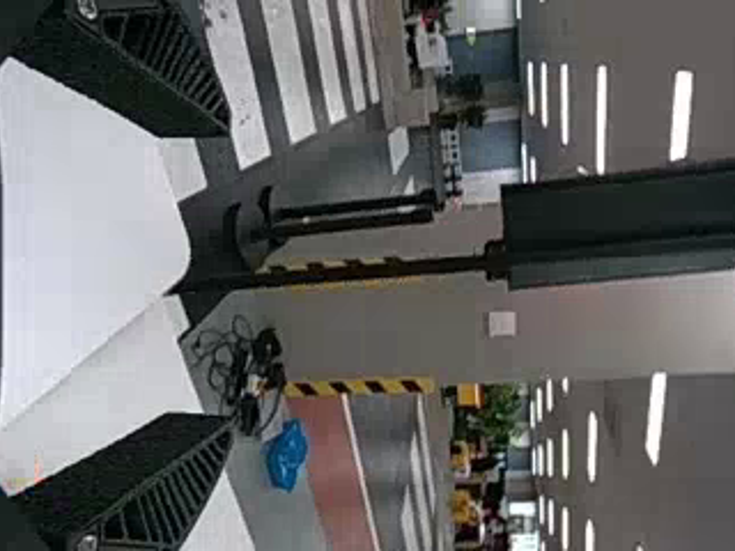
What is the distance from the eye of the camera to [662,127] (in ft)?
12.68

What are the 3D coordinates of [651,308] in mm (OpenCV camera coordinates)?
(1294, 153, 2149)

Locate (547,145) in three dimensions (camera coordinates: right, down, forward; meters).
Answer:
(3.612, -2.599, 9.636)

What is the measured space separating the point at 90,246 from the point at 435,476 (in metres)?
8.81

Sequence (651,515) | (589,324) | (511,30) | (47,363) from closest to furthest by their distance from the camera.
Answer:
(47,363)
(589,324)
(651,515)
(511,30)

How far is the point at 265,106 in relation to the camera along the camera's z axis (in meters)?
2.75

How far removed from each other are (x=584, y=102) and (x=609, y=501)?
549.8 centimetres

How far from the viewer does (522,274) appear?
1489 millimetres

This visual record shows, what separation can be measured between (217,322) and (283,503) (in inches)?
43.85

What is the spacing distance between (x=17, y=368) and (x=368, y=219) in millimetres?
1901

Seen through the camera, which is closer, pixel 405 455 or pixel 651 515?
pixel 651 515

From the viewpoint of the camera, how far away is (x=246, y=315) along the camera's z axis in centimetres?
236.4

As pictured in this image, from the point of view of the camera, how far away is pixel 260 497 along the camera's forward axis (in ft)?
7.79

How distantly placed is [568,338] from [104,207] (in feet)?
7.12

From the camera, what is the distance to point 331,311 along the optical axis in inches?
97.41

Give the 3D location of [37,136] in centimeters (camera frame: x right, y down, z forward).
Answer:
(-26.2, -11.2, 42.6)

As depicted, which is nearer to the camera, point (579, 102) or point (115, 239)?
point (115, 239)

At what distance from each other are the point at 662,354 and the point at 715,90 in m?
1.96

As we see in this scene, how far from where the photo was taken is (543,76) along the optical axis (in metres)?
9.49

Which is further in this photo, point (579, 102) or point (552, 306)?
point (579, 102)

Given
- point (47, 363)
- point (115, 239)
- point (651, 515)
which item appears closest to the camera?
point (47, 363)

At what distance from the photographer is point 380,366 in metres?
2.51

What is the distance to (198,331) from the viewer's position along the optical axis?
1.98 meters
